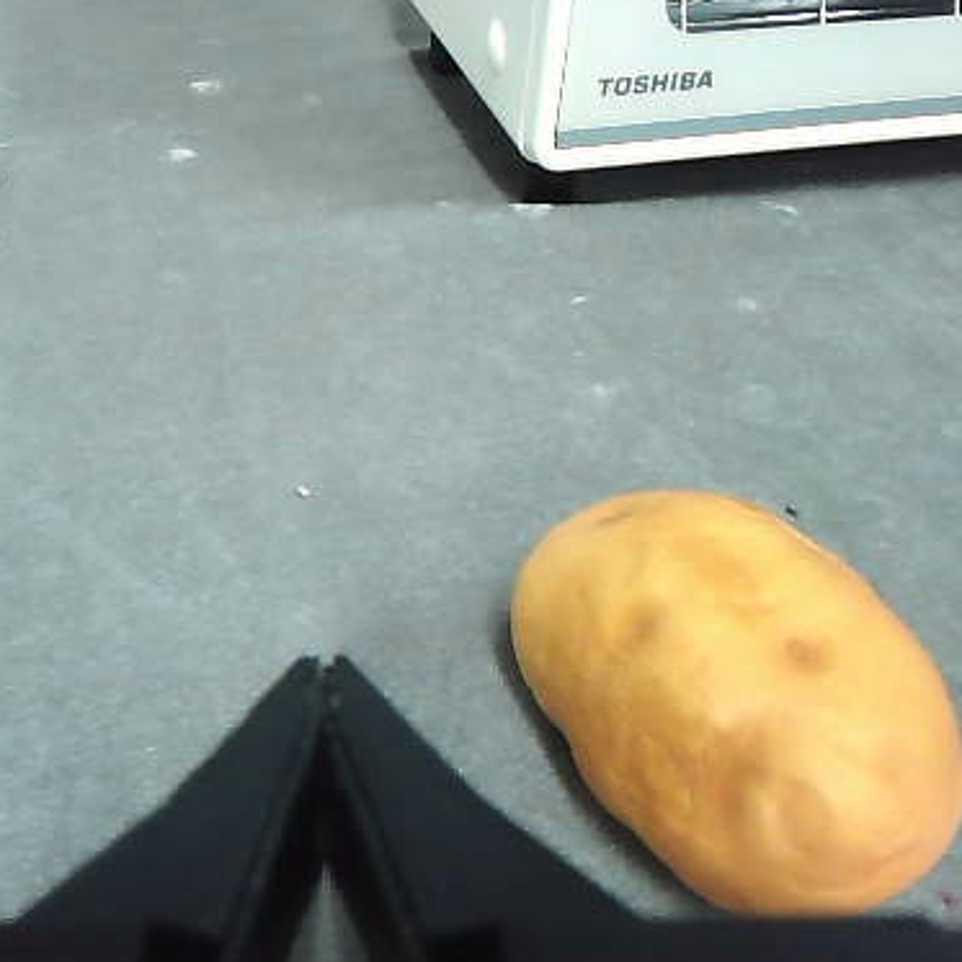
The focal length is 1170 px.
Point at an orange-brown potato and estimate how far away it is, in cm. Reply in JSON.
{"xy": [741, 697], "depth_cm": 19.5}
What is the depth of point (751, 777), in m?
0.190
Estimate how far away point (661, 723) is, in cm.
20.1
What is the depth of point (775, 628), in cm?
20.2
